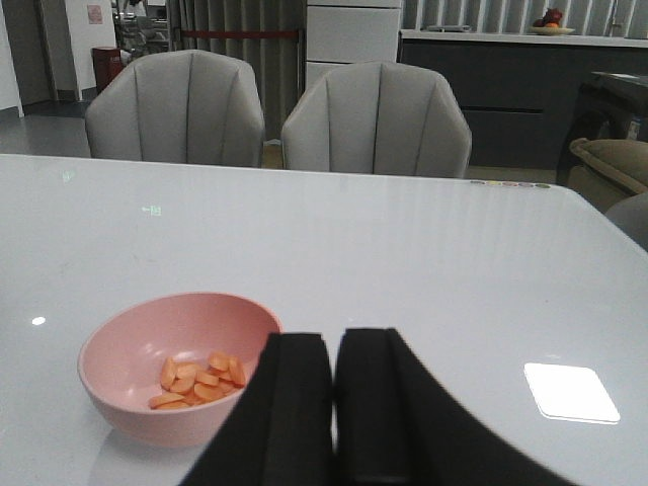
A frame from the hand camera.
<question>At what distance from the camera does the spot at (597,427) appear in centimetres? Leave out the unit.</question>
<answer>36.1</answer>
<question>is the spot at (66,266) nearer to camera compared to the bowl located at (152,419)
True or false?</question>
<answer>False.</answer>
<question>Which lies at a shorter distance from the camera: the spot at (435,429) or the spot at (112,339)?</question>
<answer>spot at (435,429)</answer>
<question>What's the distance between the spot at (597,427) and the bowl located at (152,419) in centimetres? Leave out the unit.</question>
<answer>30.6</answer>
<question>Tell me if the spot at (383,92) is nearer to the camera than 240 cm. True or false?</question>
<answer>True.</answer>
